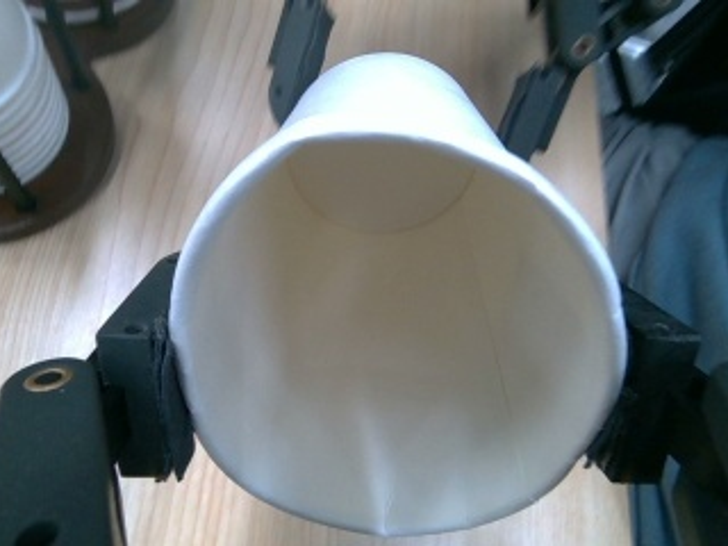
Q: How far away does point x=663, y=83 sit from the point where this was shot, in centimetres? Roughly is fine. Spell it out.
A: Thirty-six centimetres.
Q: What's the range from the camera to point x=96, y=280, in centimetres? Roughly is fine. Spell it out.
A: Twenty centimetres.
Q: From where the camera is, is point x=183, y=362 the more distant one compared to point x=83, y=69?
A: No.
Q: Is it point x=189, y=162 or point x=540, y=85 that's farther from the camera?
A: Point x=189, y=162.
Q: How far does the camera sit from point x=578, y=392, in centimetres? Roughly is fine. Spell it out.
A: Eight centimetres.
